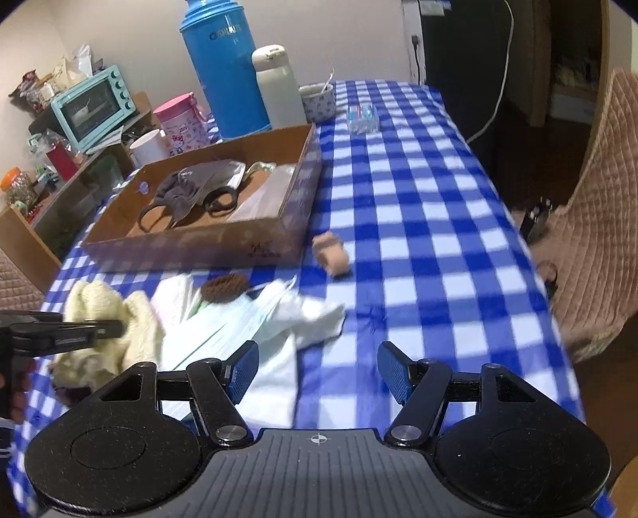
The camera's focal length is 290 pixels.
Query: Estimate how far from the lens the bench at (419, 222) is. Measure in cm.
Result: 31.4 centimetres.
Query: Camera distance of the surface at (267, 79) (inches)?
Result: 16.6 inches.
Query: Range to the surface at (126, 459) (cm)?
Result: 4.1 centimetres.
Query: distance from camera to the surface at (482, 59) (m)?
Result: 0.633 metres.
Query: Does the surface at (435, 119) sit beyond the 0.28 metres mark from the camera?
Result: Yes.
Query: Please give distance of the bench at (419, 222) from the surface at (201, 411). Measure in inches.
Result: 11.8 inches.
